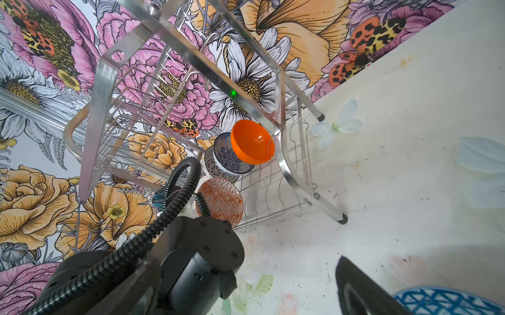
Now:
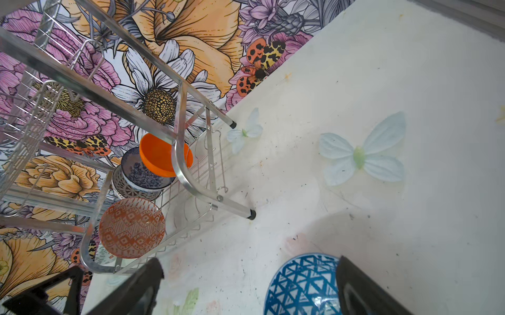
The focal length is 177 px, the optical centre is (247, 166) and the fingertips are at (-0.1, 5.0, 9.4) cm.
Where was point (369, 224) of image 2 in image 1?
out of view
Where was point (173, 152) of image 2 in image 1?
[277, 143]
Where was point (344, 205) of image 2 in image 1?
[501, 237]
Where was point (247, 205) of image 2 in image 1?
[339, 207]
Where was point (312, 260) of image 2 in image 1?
[454, 298]
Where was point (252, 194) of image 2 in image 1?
[343, 197]
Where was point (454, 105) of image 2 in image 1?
out of view
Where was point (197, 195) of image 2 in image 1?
[297, 189]
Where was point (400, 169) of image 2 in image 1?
out of view
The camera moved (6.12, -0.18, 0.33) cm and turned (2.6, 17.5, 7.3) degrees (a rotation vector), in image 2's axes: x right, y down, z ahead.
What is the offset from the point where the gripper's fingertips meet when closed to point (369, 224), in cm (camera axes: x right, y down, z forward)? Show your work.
Match in image 1: out of view, so can't triangulate
Depth ≈ 19.7 cm
Right of the camera ≈ 13.7 cm
Down from the camera ≈ 6.0 cm
Offset = (right, down, depth) - fingertips = (13.7, 6.0, 19.7) - (-0.1, 5.0, 9.4) = (13.8, 1.0, 10.3) cm
Would the fingertips close on that exact spot? no
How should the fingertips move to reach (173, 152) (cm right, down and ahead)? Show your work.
Match in image 1: (277, 143)
Lens distortion: small
With the camera's turn undone = (277, 143) rotated by (-2.6, -17.5, -7.3) degrees = (220, 151)
Disparity in x = 220 - 173 = 47 px
Pixels from centre = 220 - 247 = -27 px
Depth = (focal length · move right - pixels from centre · move ahead) / disparity = (177 · 6.12 - (-27) · 0.33) / 47 = (1083.24 - (-8.91)) / 47 = 1092.15 / 47 = 23.2 cm
Right of the camera = (x - centre x) · depth / focal length = (173 - 247) · 23.2 / 177 = -9.7 cm
Down from the camera = (y - centre y) · depth / focal length = (152 - 166) · 23.2 / 177 = -1.8 cm
Offset = (right, down, depth) - fingertips = (-9.7, -1.8, 23.2) - (-0.1, 5.0, 9.4) = (-9.6, -6.8, 13.8) cm
Would the fingertips close on that exact spot? no
